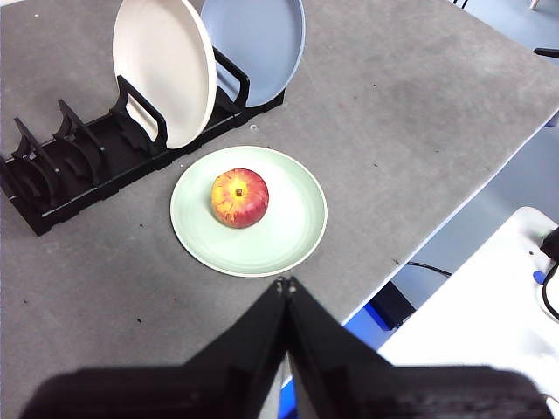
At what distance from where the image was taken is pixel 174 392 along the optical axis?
2.09 inches

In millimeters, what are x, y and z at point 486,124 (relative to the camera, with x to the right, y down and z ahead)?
(342, -147, 683)

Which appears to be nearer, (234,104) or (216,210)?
(216,210)

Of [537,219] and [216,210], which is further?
[537,219]

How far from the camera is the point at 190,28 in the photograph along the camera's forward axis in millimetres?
473

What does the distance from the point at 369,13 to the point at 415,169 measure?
406 millimetres

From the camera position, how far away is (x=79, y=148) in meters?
0.518

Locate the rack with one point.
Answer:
(61, 170)

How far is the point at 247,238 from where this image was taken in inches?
19.96

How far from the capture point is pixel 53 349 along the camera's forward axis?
1.357ft

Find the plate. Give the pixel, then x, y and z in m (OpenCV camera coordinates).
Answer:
(288, 227), at (0.004, 0.023, 0.521)

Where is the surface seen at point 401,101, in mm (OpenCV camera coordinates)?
(200, -188, 689)

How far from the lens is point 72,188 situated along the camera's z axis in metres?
0.498

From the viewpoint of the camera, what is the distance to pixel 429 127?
0.663 metres

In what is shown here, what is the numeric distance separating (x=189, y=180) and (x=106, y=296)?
6.87 inches

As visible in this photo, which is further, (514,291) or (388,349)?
(514,291)

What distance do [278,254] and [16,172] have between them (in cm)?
34.5

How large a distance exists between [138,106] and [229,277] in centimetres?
29.0

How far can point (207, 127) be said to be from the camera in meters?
0.577
